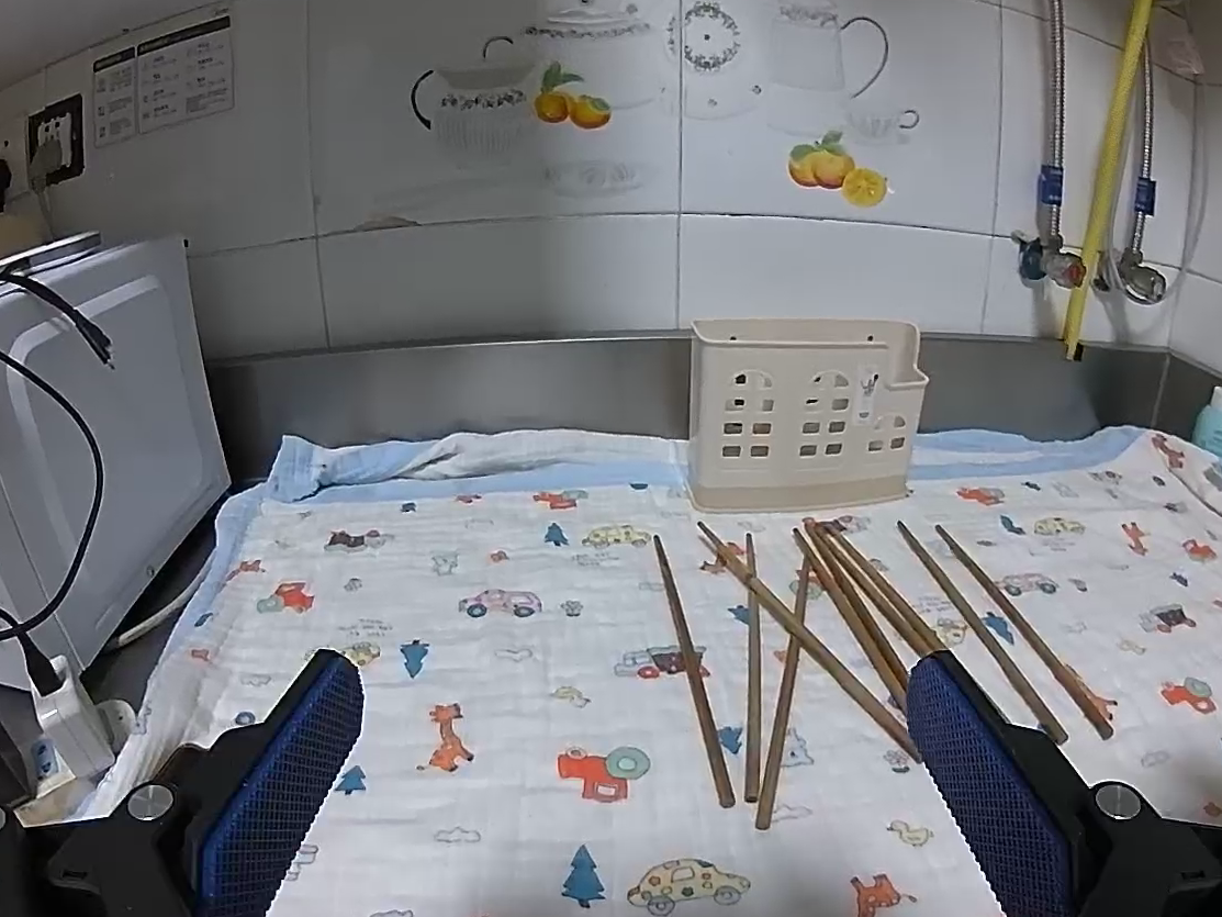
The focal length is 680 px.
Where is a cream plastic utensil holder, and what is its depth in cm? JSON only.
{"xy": [805, 412], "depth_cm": 50.2}
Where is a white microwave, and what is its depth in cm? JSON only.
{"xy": [171, 451], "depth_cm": 44.8}
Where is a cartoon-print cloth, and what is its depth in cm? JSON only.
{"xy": [525, 842], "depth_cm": 26.9}
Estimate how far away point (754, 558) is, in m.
0.475
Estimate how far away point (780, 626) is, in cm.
40.9
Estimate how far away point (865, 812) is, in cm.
28.0
